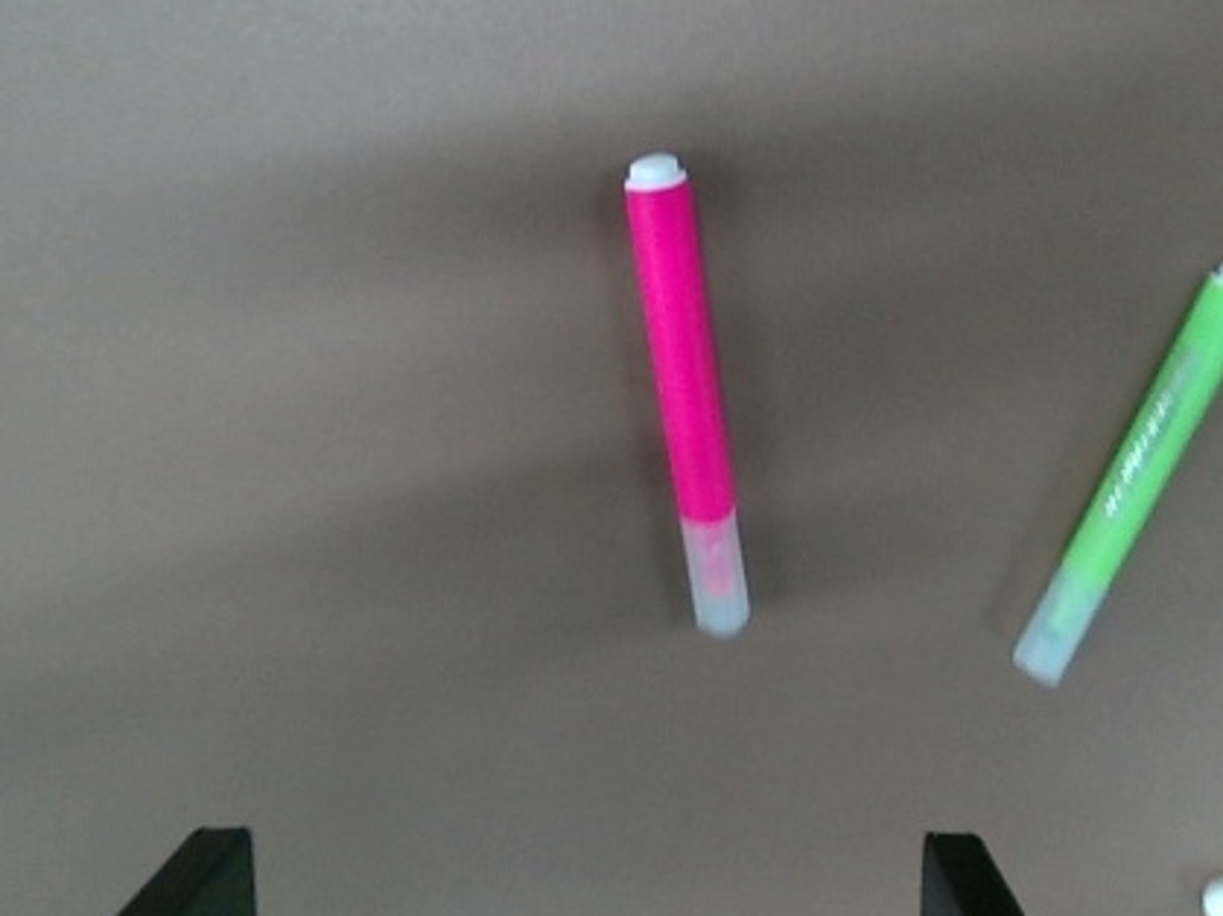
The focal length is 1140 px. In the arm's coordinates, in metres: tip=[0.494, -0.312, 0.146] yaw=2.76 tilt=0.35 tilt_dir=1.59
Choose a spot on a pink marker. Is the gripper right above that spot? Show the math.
Pink marker: pixel (664, 220)
Spot straight below the gripper: (540, 434)
Gap right in the picture ~ 0.033 m
Gap up in the picture ~ 0.058 m
Picture right, in the arm's axes = (cos(yaw), sin(yaw)) = (cos(2.76), sin(2.76)) = (-0.928, 0.372)
Picture up, in the arm's axes = (-sin(yaw), cos(yaw)) = (-0.372, -0.928)
Move = gap right * picture right + gap up * picture up = 0.033 * (-0.928, 0.372) + 0.058 * (-0.372, -0.928) = (-0.052, -0.042) m
Goal = tip + move = (0.494, -0.312) + (-0.052, -0.042) = (0.442, -0.354) m
Length of the move = sqrt((-0.052)**2 + (-0.042)**2) = 0.067 m
Lined up (within 0.02 m)? 0.067 >= 0.02, so no
